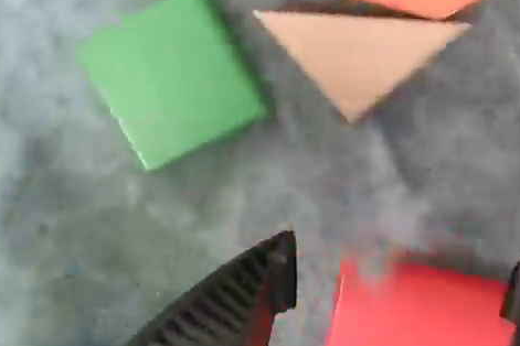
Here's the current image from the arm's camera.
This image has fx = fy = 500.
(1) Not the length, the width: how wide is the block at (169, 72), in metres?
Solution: About 0.035 metres
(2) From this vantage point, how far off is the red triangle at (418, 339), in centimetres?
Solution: About 13.4 centimetres
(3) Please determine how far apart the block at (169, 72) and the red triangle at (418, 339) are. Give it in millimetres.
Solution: About 94 millimetres
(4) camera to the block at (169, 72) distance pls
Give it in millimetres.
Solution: About 118 millimetres
